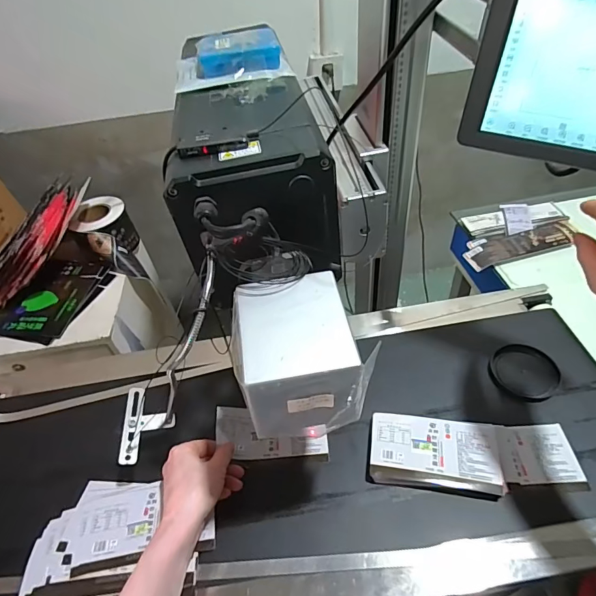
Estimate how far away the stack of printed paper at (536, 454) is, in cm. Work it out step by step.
Edges: (497, 427), (587, 482)
Physical size ≈ 13.4 cm
Size in pixels = √((587 - 497)² + (482 - 427)²) = 105 px
Focal length ≈ 400 px
Distance from the camera = focal length · physical size / size in pixels = 400 · 13.4 / 105 = 51.0 cm
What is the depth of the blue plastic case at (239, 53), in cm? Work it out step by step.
Edges: (196, 59), (281, 47)
Physical size ≈ 11.9 cm
Size in pixels = √((281 - 196)² + (59 - 47)²) = 86 px
Distance from the camera = focal length · physical size / size in pixels = 400 · 11.9 / 86 = 55.3 cm
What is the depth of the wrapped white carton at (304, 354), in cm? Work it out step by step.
Edges: (306, 274), (306, 435)
Physical size ≈ 15.0 cm
Size in pixels = 435 - 274 = 161 px
Distance from the camera = focal length · physical size / size in pixels = 400 · 15.0 / 161 = 37.3 cm
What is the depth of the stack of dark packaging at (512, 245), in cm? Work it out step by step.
Edges: (463, 258), (571, 228)
Physical size ≈ 25.2 cm
Size in pixels = √((571 - 463)² + (258 - 228)²) = 112 px
Distance from the camera = focal length · physical size / size in pixels = 400 · 25.2 / 112 = 90.0 cm
